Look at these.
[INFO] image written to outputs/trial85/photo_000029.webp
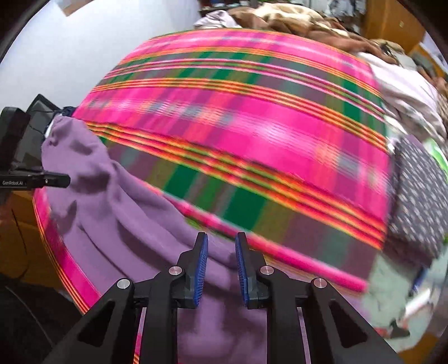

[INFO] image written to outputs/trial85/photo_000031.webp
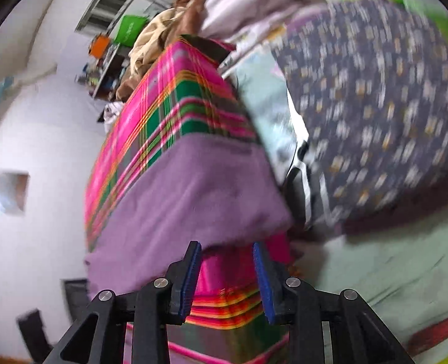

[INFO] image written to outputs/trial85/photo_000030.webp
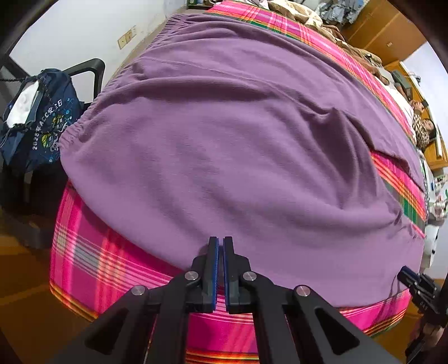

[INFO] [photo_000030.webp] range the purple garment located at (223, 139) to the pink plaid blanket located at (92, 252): 15 centimeters.
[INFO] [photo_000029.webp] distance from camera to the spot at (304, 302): 6 centimeters.
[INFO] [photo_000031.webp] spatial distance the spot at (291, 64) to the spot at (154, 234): 25 centimeters.
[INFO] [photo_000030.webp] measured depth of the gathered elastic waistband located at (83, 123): 12 centimeters.
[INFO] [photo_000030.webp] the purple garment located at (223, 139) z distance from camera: 13 centimeters.
